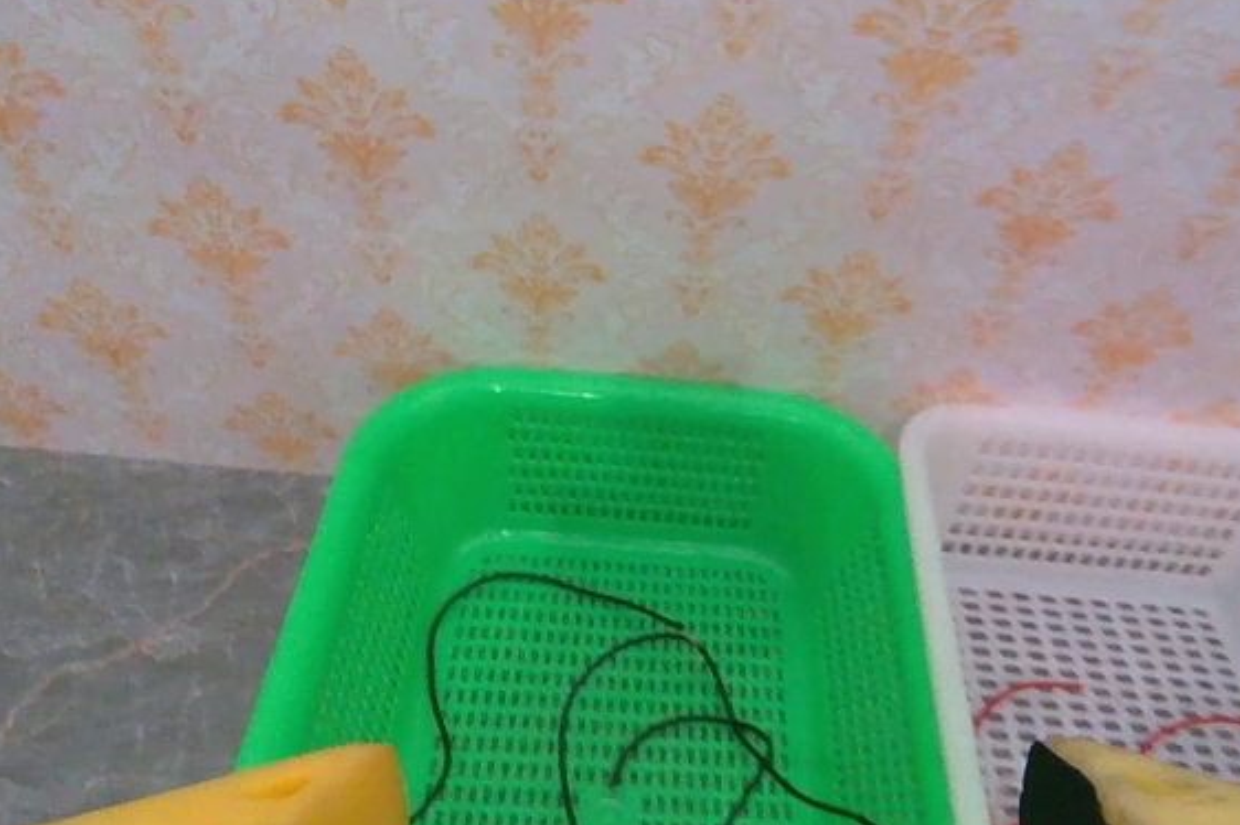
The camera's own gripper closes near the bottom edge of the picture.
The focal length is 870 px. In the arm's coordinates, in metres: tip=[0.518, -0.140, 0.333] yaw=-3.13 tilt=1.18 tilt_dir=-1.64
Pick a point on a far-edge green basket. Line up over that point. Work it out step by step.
Far-edge green basket: pixel (612, 393)
Going straight down, the gripper lands: below the image
Gap right in the image ~ -0.007 m
Gap up in the image ~ 0.277 m
Image right, in the arm's axes = (cos(yaw), sin(yaw)) = (cos(-3.13), sin(-3.13)) = (-1.000, -0.012)
Image up, in the arm's axes = (-sin(yaw), cos(yaw)) = (0.012, -1.000)
Move = gap right * image right + gap up * image up = -0.007 * (-1.000, -0.012) + 0.277 * (0.012, -1.000) = (0.010, -0.277) m
Target = tip + move = (0.518, -0.140) + (0.010, -0.277) = (0.528, -0.417) m
Distance to move = sqrt(0.010**2 + (-0.277)**2) = 0.277 m
Already lined up (within 0.02 m)? 0.277 >= 0.02, so no
